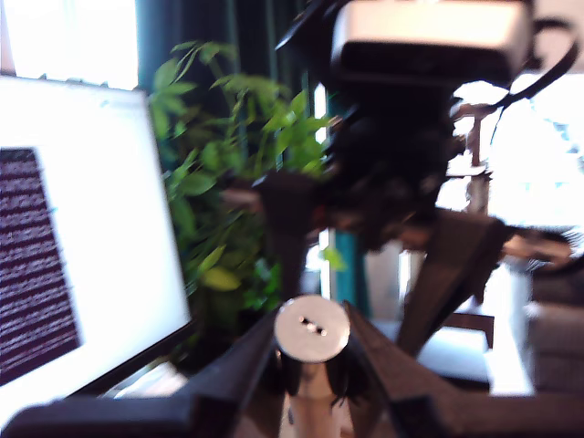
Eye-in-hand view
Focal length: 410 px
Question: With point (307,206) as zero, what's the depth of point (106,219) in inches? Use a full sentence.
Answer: Taking point (307,206) as the reference, point (106,219) is farther away by 9.8 in.

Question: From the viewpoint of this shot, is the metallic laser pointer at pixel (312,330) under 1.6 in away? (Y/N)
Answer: N

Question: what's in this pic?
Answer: A dark gripper holds a silver round-ended metal cylinder, with a blurry dark robot arm behind it, a monitor on the left, and leafy green plants and a dark curtain in the background.

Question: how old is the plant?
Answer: Can't tell its age from a photo.

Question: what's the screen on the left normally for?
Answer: Displaying output from a computer.

